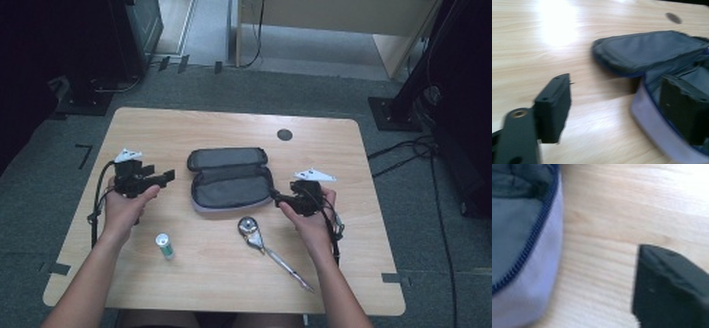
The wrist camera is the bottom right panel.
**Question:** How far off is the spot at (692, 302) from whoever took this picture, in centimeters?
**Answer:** Around 8.0 cm.

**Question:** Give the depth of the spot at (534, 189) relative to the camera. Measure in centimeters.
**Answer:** Around 19.4 cm.

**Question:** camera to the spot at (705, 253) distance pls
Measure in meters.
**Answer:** Around 0.190 m.

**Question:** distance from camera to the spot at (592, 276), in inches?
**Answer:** Around 7.0 in.

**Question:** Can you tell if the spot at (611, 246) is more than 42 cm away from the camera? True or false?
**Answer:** False.

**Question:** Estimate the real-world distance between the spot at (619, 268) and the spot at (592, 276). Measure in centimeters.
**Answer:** Around 1.4 cm.

